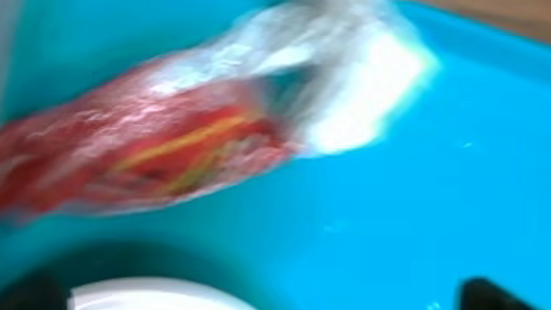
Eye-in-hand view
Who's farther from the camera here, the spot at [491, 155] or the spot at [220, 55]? the spot at [491, 155]
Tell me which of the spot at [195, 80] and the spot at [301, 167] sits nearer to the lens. the spot at [195, 80]
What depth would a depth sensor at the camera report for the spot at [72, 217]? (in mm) around 229 mm
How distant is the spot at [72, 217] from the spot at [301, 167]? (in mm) around 109 mm
